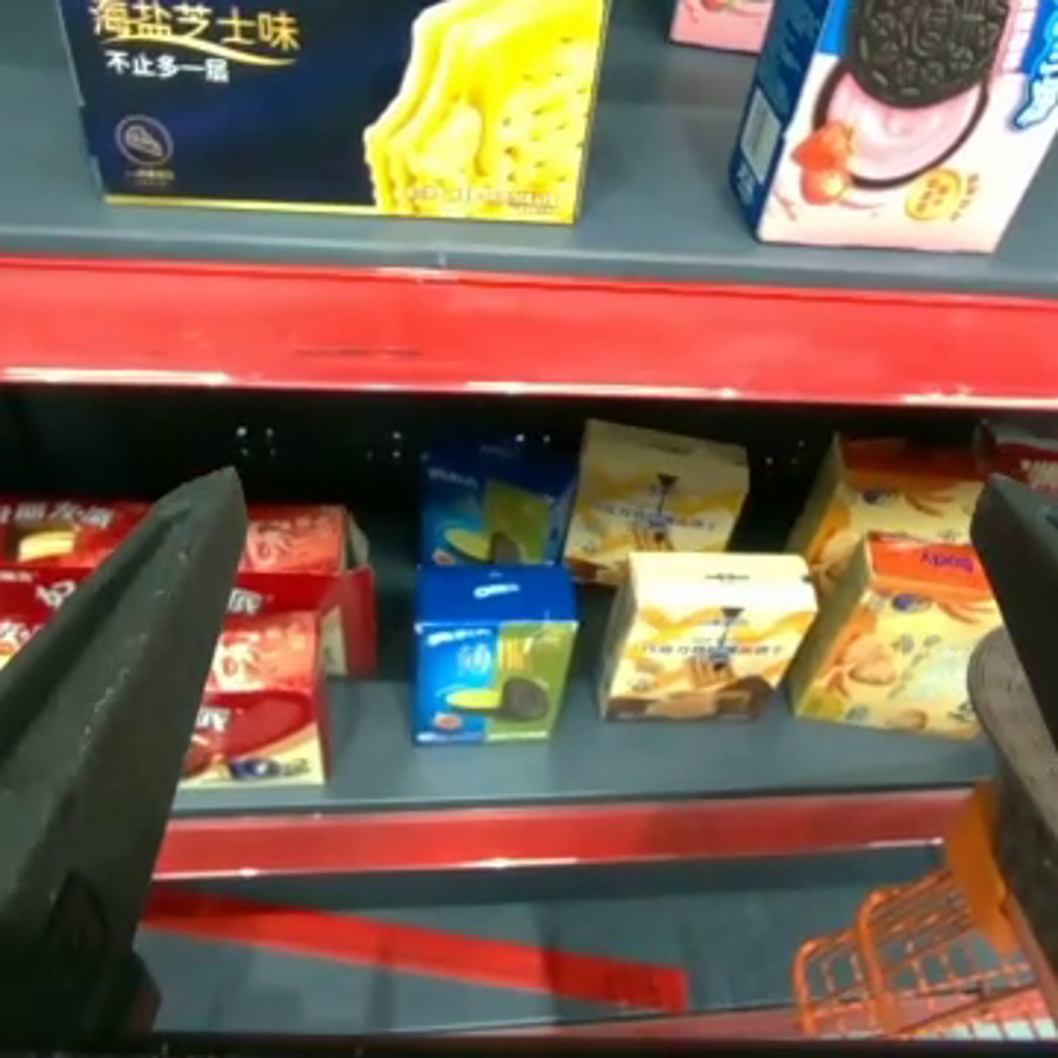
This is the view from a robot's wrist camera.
Please work out how wide the cookie box @ (712, 615) is. Measure in centimeters. About 11.8 cm.
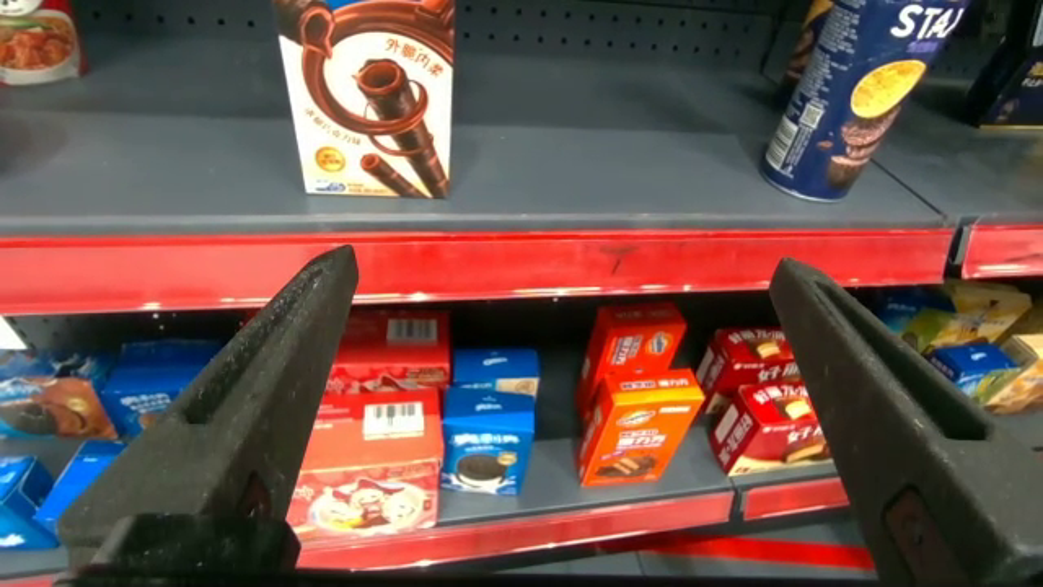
Please work out how wide the orange box @ (646, 406) is. Measure in centimeters. About 11.6 cm.
